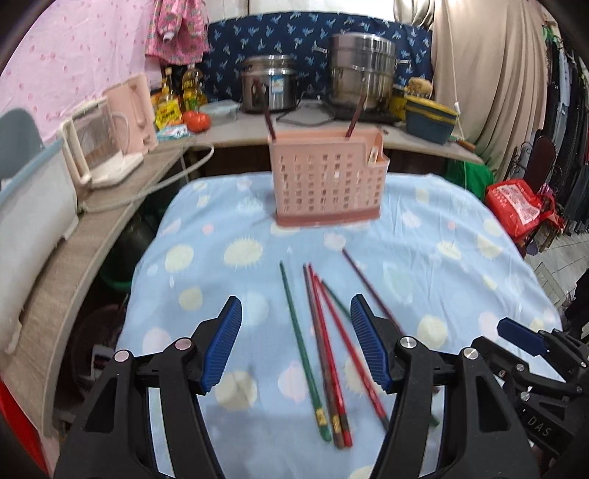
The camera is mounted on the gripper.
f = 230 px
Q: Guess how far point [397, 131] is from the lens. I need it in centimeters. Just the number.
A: 73.1
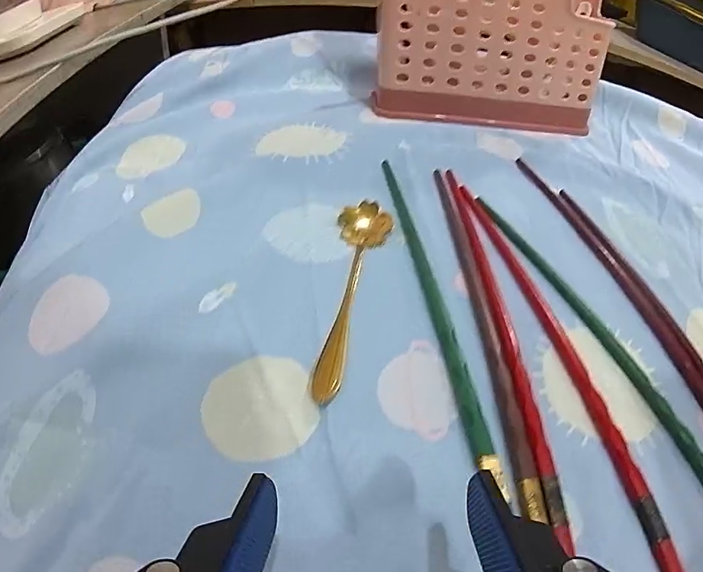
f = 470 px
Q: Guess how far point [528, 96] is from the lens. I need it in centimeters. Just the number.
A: 33.3
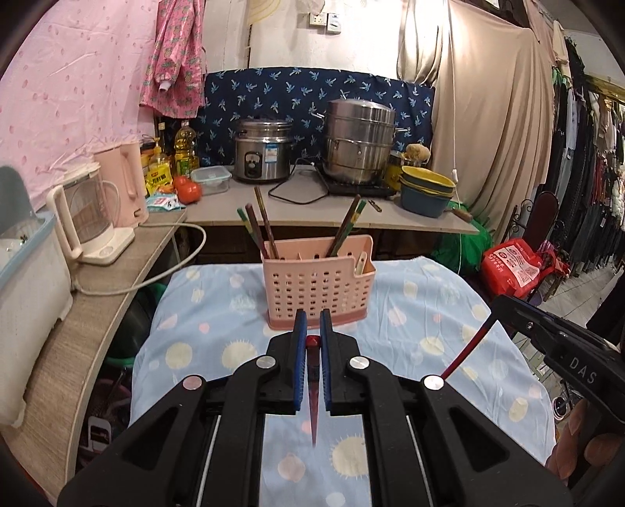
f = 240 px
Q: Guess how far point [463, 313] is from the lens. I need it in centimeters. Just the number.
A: 44.3
